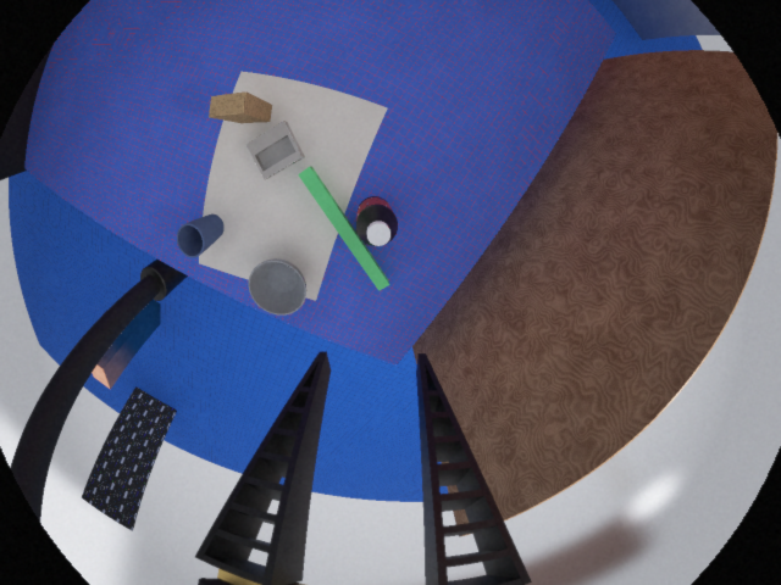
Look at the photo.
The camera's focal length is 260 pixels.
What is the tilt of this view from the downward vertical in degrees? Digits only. 30
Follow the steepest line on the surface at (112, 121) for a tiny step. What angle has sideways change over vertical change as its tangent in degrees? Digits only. 90
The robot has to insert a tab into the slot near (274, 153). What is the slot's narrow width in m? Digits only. 0.033
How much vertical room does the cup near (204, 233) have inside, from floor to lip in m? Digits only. 0.081
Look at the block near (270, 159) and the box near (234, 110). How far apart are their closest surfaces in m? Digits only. 0.017
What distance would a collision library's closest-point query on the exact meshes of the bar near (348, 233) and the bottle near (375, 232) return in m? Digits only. 0.015
